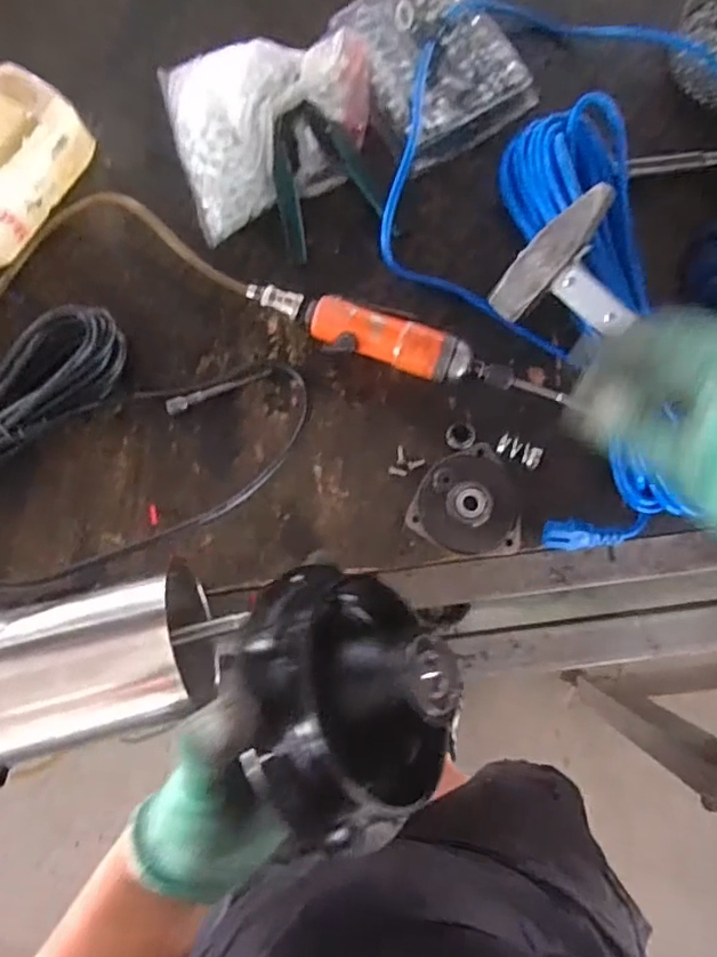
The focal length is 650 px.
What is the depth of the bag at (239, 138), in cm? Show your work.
Endpoints: (176, 154), (370, 94)
Physical size: about 18.7 cm
Apparent size = sqrt((370 - 176)^2 + (154 - 94)^2) = 203 px
Distance from the camera = focal length * physical size / apparent size = 650 * 18.7 / 203 = 59.9 cm
